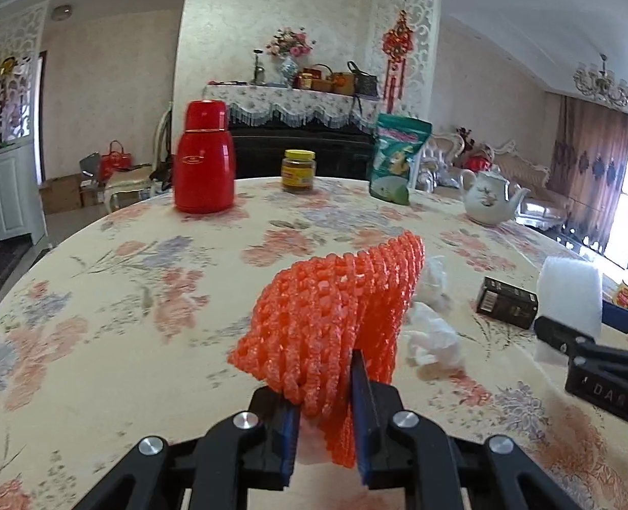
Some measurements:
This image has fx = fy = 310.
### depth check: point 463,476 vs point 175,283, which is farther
point 175,283

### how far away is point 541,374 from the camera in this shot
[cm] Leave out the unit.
26.5

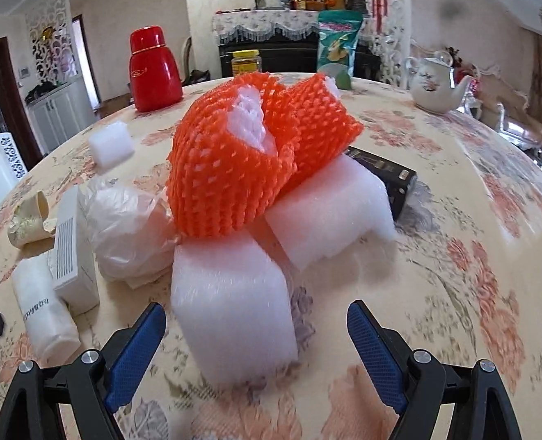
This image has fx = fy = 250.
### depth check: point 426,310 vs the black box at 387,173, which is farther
black box at 387,173

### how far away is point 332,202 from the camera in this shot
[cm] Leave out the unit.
16.8

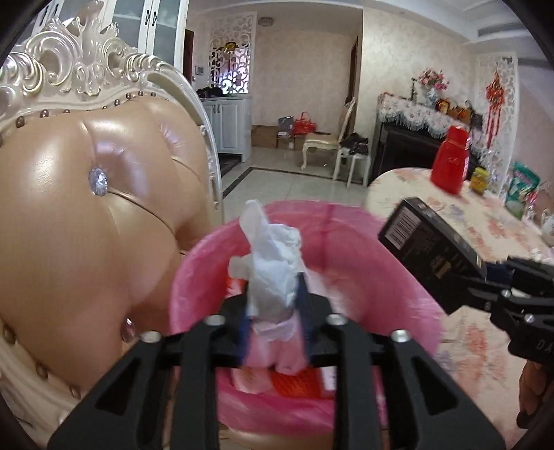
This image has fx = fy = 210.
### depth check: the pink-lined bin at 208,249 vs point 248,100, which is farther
point 248,100

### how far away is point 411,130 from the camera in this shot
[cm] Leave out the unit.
191.3

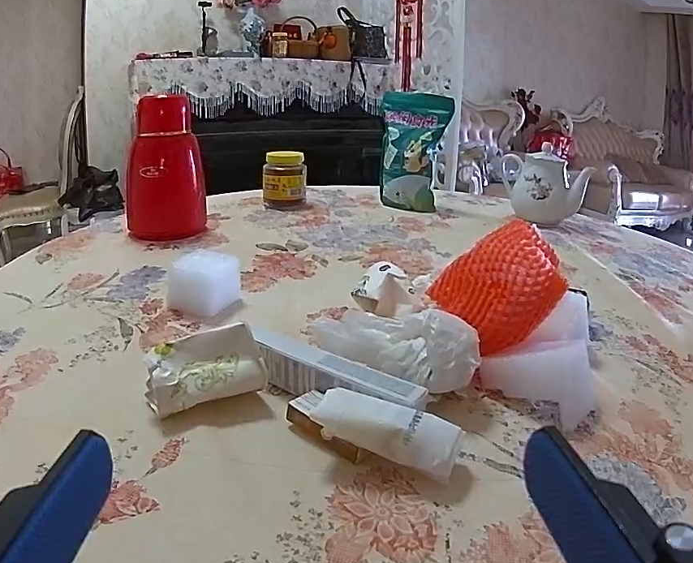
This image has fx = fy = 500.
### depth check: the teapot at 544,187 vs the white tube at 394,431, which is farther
teapot

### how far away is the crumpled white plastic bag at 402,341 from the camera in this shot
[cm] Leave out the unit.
38.9

